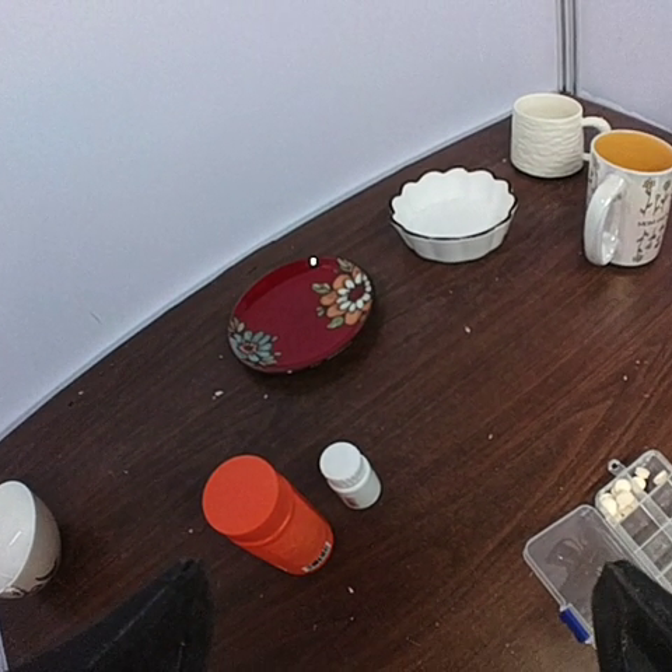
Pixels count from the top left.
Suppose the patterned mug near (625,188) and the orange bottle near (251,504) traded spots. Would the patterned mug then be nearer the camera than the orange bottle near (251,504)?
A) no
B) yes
B) yes
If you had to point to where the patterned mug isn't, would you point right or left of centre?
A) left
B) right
A) left
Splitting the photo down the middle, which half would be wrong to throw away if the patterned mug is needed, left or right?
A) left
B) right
B) right
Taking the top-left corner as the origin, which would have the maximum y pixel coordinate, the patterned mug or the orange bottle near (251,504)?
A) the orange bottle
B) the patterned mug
A) the orange bottle
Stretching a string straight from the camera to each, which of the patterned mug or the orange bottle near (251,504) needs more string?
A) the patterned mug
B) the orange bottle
A) the patterned mug
